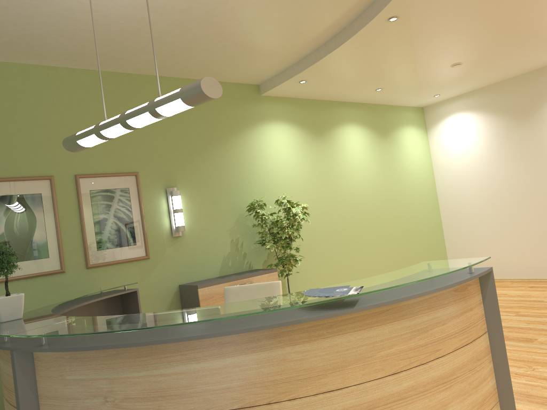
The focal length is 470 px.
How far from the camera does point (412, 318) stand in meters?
2.26

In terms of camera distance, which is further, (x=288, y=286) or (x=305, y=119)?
(x=305, y=119)

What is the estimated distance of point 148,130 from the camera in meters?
5.57

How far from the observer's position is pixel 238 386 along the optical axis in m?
2.04

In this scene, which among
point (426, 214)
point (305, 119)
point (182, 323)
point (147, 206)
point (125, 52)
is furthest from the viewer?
point (426, 214)

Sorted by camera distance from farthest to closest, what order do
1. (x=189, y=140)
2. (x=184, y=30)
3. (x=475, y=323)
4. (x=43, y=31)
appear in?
(x=189, y=140), (x=184, y=30), (x=43, y=31), (x=475, y=323)

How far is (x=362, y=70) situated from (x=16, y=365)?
5239 mm

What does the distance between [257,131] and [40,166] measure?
284 centimetres

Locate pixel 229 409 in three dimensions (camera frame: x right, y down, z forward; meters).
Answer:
(-0.19, 0.88, 2.03)

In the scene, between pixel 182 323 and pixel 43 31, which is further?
pixel 43 31

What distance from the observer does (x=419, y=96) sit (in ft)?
26.8

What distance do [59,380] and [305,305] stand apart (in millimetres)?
1246

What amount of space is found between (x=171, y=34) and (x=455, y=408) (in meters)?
4.02

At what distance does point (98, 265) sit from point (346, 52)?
363 cm

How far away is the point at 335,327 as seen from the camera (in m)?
2.11

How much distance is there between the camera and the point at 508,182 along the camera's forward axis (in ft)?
26.0

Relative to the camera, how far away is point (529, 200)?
769cm

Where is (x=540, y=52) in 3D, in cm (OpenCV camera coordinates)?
(368, -211, 654)

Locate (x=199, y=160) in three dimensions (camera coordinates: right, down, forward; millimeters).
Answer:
(-928, -553, 5942)

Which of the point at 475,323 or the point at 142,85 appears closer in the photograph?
the point at 475,323

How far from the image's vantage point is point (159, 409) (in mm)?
2066

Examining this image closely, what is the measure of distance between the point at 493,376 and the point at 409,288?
798mm

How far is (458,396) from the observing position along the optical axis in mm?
2367
